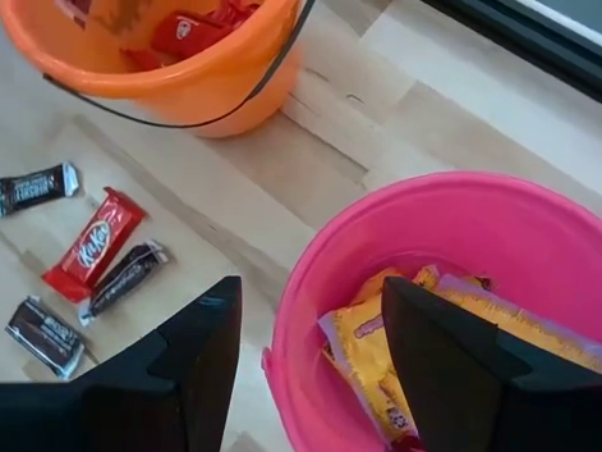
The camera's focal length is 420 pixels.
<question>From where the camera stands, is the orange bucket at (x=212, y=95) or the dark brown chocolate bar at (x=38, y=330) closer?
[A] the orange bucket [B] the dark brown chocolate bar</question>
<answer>A</answer>
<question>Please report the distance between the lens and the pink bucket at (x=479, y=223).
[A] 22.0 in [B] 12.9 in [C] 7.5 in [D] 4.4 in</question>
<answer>C</answer>
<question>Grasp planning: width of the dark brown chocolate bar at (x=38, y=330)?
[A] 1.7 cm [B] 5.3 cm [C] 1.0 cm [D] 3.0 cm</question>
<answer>D</answer>
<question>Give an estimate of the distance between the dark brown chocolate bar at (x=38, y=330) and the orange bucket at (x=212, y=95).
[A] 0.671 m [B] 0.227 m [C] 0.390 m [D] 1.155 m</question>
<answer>B</answer>
